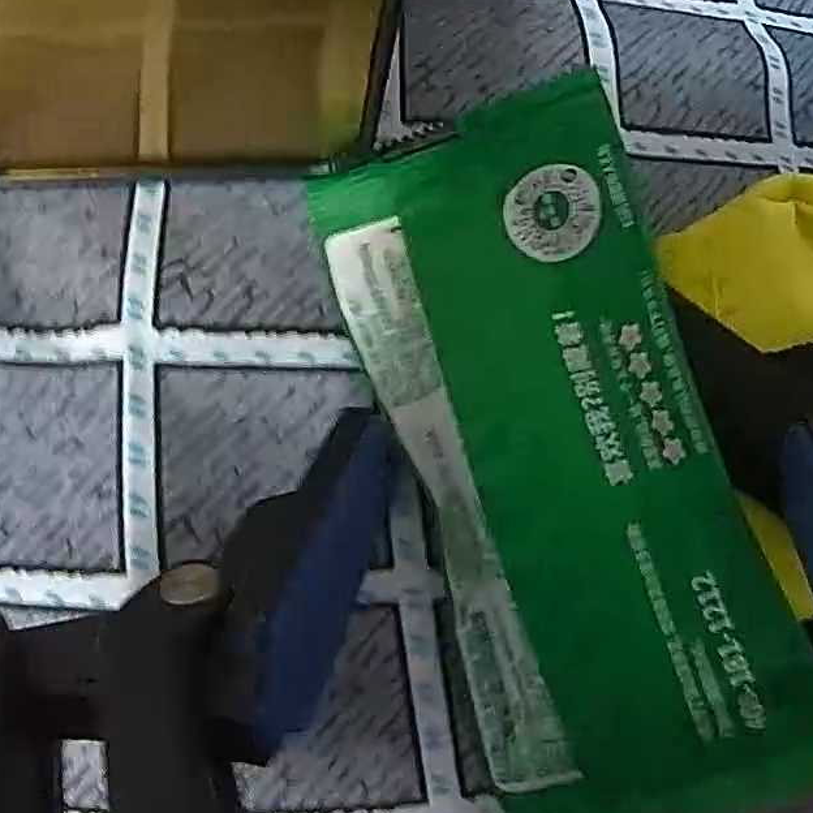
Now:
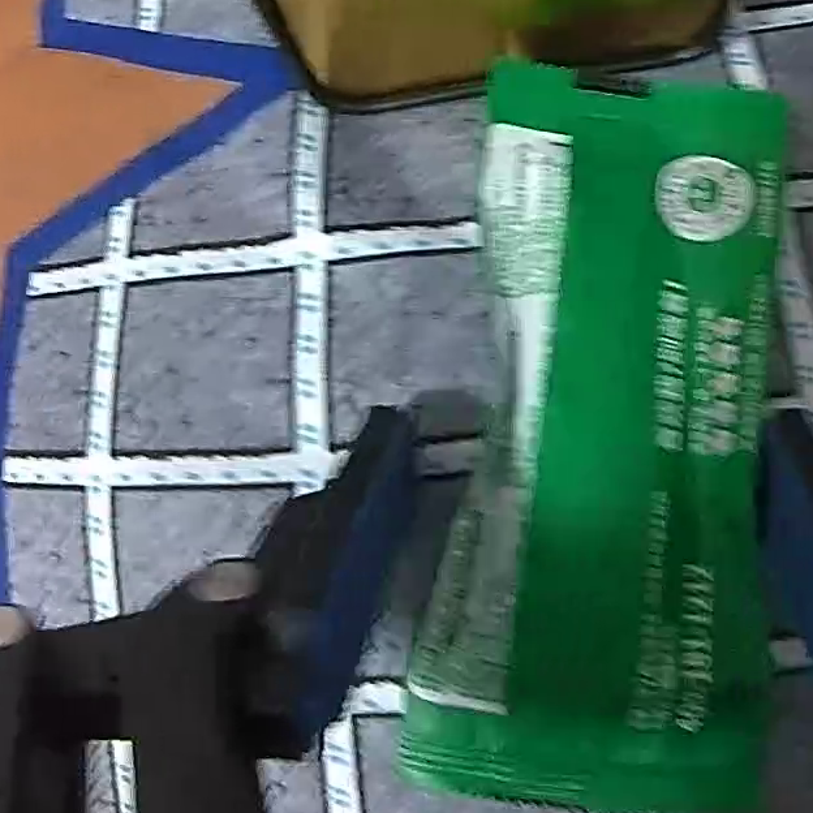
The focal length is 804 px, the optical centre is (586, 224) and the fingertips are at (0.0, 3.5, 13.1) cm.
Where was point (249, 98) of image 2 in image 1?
out of view
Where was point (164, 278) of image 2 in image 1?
out of view
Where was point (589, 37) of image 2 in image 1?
[220, 140]
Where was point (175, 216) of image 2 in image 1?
out of view
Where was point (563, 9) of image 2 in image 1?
[191, 110]
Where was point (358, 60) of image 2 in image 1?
out of view
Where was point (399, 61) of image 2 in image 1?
[27, 136]
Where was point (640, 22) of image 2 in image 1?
[275, 133]
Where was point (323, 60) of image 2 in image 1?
out of view
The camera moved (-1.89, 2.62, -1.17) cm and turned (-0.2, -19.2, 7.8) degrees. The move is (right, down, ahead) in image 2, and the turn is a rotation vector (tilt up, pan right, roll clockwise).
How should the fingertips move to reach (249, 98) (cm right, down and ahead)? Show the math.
Same point in image 1: out of view, so can't triangulate
Depth ~ 15.1 cm
Right of the camera ~ -6.8 cm
Down from the camera ~ -2.6 cm
Offset = (right, down, depth) - fingertips = (-6.8, -2.6, 15.1) - (0.0, 3.5, 13.1) = (-6.8, -6.1, 2.0) cm
Would the fingertips close on that exact spot? no
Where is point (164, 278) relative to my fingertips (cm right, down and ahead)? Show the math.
Same point in image 1: out of view, so can't triangulate
Depth ~ 13.7 cm
Right of the camera ~ -8.0 cm
Down from the camera ~ 1.0 cm
Offset = (right, down, depth) - fingertips = (-8.0, 1.0, 13.7) - (0.0, 3.5, 13.1) = (-8.0, -2.5, 0.6) cm
Would the fingertips close on that exact spot? no
